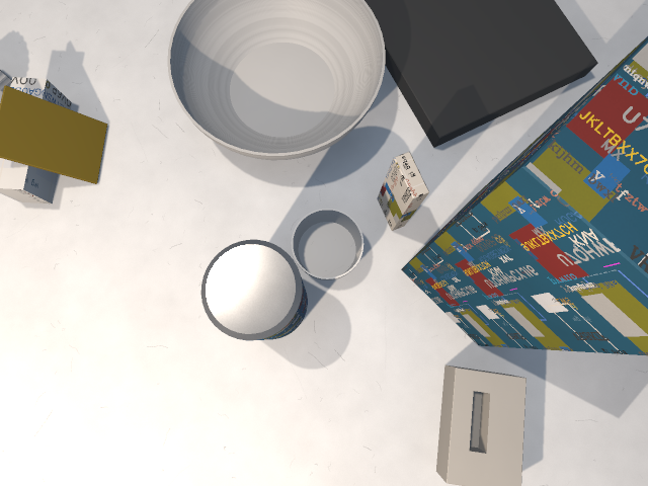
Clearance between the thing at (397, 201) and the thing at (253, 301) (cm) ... 9.8
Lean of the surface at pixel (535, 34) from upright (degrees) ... 90
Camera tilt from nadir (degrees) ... 12
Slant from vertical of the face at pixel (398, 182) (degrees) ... 0
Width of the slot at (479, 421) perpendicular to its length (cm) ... 1.4
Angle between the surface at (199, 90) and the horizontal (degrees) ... 47
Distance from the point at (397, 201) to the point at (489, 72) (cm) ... 17.8
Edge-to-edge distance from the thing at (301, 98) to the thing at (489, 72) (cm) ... 2.1
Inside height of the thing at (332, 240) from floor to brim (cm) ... 2.9
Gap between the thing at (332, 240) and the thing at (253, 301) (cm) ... 0.6
